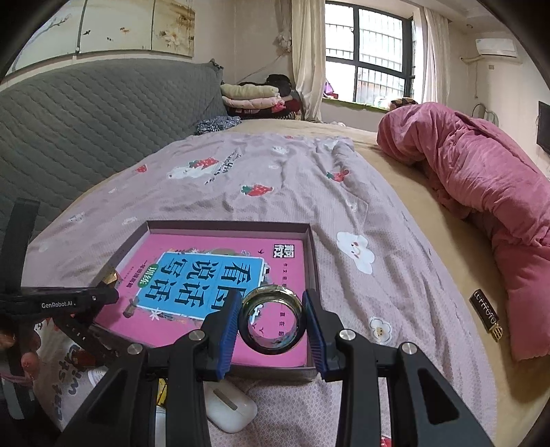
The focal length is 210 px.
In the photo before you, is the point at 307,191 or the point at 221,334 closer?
the point at 221,334

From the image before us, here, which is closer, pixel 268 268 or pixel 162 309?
pixel 162 309

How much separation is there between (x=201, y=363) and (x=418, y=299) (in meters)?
0.282

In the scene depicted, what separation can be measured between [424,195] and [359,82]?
125.59 inches

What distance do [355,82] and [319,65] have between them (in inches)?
45.60

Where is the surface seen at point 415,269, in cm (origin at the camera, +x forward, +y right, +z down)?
(26.7, 21.7, 4.5)

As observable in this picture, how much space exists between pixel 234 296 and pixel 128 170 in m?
0.793

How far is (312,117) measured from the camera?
7.030 ft

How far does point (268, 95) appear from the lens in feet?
4.970

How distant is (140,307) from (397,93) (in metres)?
3.977

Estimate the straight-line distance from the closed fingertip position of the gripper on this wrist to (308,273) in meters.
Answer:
0.148

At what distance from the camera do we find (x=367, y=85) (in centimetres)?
245.4

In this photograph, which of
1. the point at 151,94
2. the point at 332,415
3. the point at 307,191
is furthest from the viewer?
the point at 151,94

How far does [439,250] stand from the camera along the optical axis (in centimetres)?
33.3

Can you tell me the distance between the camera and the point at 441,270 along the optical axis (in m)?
0.282

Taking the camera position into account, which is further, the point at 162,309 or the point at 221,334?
the point at 162,309

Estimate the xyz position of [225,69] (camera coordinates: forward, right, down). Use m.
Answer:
(1.817, -0.557, -1.990)

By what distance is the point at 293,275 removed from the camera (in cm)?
27.7

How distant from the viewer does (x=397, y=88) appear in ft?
7.587

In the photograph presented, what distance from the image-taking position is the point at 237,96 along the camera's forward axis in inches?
59.81

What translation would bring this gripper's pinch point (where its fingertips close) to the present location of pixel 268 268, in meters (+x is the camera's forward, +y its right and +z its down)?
(0.161, -0.007, 0.002)

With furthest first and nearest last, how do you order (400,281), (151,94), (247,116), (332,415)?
(247,116) → (151,94) → (400,281) → (332,415)

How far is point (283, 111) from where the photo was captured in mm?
1644

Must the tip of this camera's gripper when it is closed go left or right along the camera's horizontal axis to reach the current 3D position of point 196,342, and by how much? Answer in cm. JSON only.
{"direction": "left", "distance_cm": 3.2}

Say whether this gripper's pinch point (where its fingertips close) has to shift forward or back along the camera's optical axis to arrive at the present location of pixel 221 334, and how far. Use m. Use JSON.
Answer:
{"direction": "back", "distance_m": 0.049}

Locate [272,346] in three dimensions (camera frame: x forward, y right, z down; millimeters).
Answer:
(102, -1, 56)

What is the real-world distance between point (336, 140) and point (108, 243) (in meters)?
0.839
